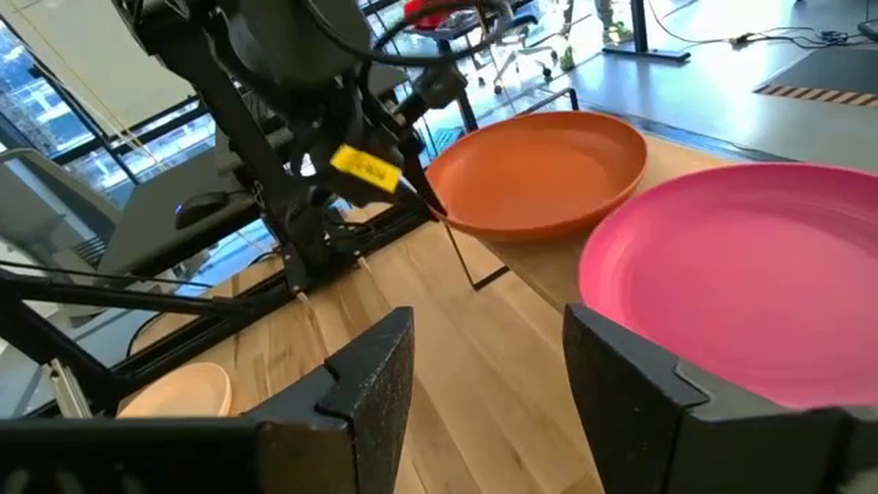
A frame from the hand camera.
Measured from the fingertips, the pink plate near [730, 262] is twenty-four centimetres away.
